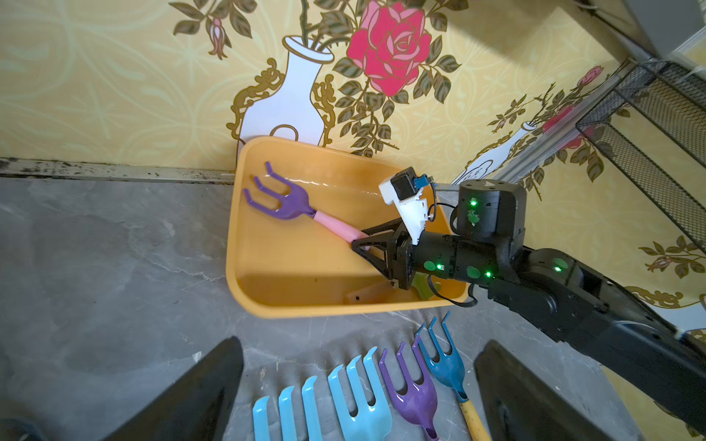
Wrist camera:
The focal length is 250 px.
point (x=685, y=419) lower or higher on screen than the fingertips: lower
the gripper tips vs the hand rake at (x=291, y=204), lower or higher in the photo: lower
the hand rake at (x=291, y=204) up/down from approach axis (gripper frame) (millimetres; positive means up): -75
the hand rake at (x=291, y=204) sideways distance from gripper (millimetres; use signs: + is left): 100
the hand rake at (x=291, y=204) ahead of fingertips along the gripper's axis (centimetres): 29.0
